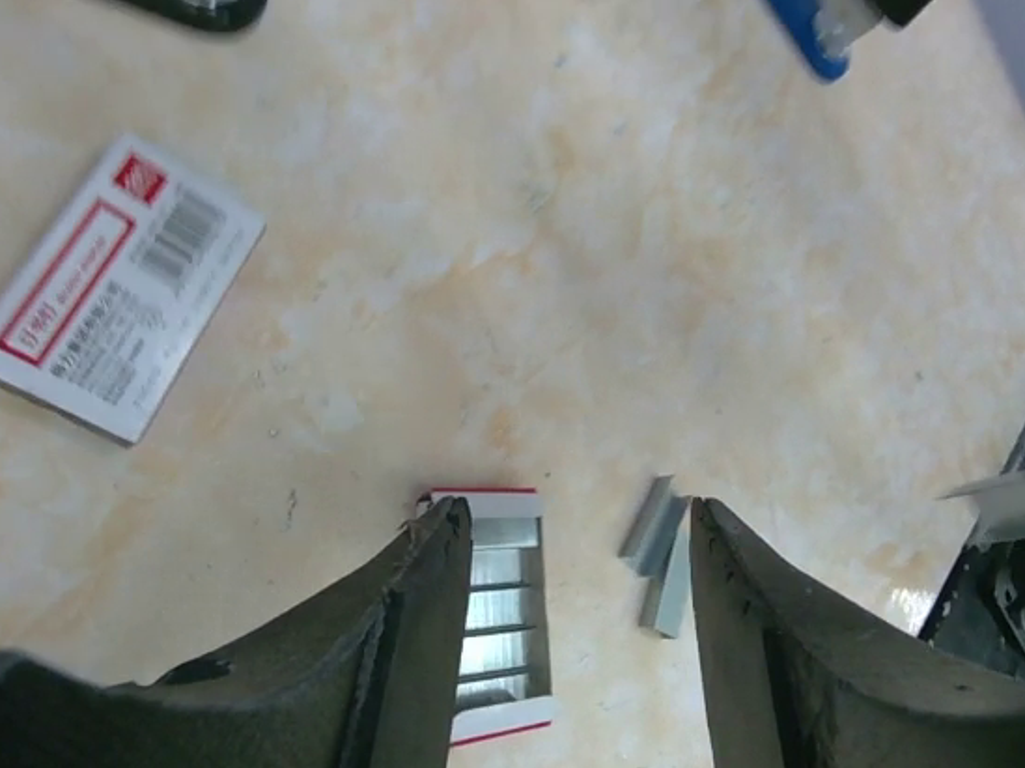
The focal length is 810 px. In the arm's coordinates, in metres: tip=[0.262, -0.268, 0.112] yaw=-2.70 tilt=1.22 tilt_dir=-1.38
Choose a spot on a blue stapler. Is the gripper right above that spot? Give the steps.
Blue stapler: at (831, 0)
Spot straight below the gripper: (379, 561)
Gap right in the image ~ 0.202 m
Gap up in the image ~ 0.282 m
Image right, in the arm's axes = (cos(yaw), sin(yaw)) = (cos(-2.70), sin(-2.70)) = (-0.904, -0.427)
Image up, in the arm's axes = (-sin(yaw), cos(yaw)) = (0.427, -0.904)
Move = gap right * image right + gap up * image up = 0.202 * (-0.904, -0.427) + 0.282 * (0.427, -0.904) = (-0.062, -0.341) m
Goal = tip + move = (0.262, -0.268) + (-0.062, -0.341) = (0.200, -0.609) m
Distance to move = sqrt((-0.062)**2 + (-0.341)**2) = 0.347 m
Lined up (within 0.02 m)? 0.347 >= 0.02, so no
